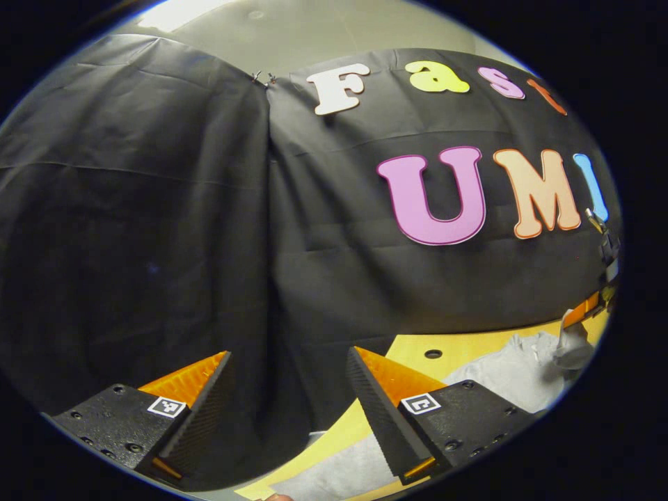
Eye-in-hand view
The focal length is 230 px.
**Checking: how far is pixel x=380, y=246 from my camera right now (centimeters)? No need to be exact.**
66 cm.

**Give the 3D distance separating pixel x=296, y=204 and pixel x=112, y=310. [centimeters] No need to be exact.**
63 cm.

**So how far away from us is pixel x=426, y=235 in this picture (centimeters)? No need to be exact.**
61 cm.

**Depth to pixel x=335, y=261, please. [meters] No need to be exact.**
0.70 m.

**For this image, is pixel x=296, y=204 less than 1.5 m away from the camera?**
Yes.

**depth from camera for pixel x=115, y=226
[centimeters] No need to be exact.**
28 cm.

